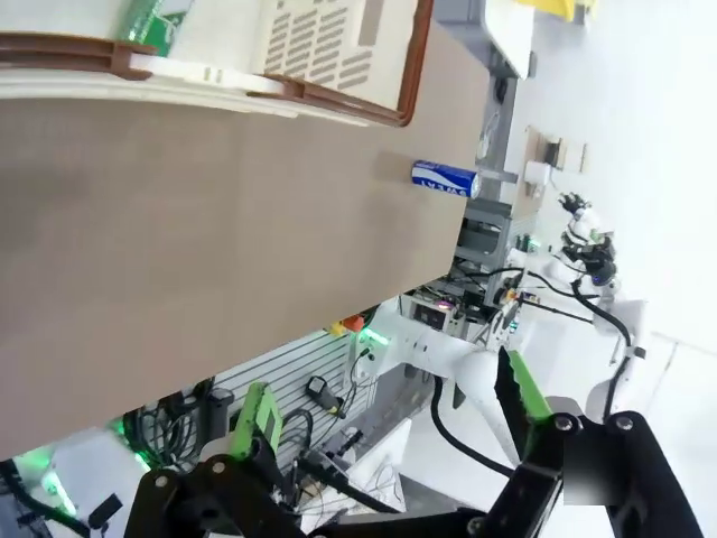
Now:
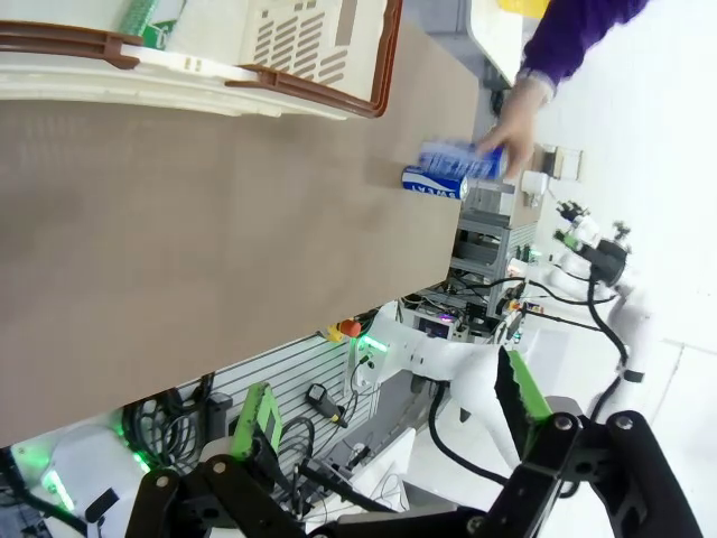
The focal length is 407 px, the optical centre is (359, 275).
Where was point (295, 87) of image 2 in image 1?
[323, 99]
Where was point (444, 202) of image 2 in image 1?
[453, 198]
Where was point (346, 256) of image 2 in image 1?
[353, 253]
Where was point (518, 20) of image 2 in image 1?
[530, 11]
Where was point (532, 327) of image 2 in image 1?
[528, 317]
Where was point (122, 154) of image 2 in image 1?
[126, 154]
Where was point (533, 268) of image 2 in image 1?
[533, 258]
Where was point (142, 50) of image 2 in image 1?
[154, 61]
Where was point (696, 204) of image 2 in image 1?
[696, 202]
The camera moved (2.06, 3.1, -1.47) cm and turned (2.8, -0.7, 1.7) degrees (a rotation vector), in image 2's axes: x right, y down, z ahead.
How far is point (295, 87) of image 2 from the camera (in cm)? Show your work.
In image 1: (323, 99)
Lens distortion: too large to triangulate
Estimated depth ≈ 24.9 cm
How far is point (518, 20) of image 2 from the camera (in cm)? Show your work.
In image 1: (530, 11)
Lens distortion: too large to triangulate
Estimated depth ≈ 124.1 cm
